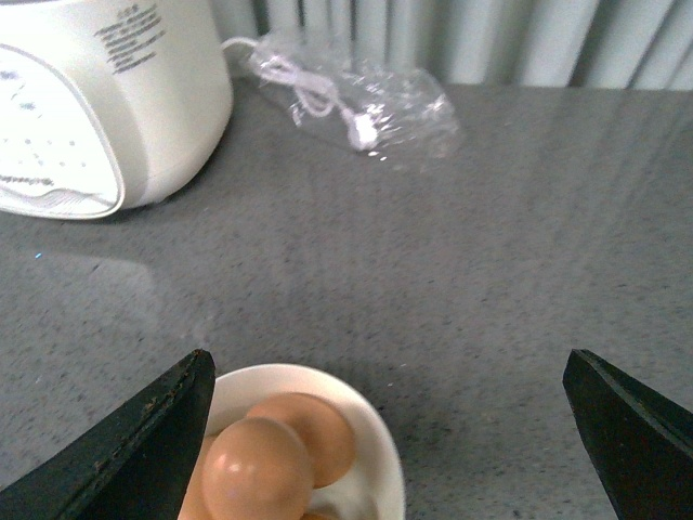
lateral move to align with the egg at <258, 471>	Left 1.6 inches.
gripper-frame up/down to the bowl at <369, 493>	Down 4.8 inches.
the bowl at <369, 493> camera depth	7.9 inches.
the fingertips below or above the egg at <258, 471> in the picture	Above.
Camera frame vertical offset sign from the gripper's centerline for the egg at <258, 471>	Down.
